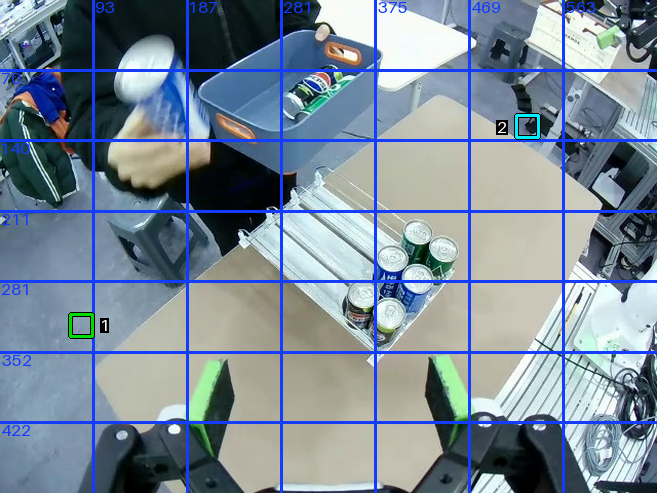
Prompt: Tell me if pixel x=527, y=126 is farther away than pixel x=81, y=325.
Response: yes

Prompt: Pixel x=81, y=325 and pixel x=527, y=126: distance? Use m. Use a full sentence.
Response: The segment joining pixel x=81, y=325 and pixel x=527, y=126 has a length of 3.04 metres.

